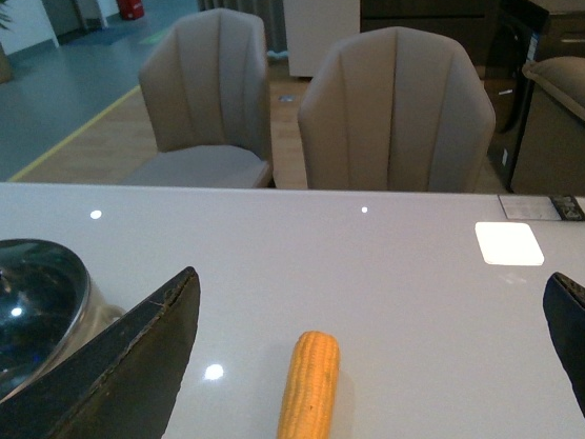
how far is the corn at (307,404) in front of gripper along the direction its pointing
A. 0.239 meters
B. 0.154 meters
B
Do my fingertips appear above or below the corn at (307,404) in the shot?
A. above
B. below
A
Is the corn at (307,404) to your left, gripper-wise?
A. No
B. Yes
B
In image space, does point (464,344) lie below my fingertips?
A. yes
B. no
A
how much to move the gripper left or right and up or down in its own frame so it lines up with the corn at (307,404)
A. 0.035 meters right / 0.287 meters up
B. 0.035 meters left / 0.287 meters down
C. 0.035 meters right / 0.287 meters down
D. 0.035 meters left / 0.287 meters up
B
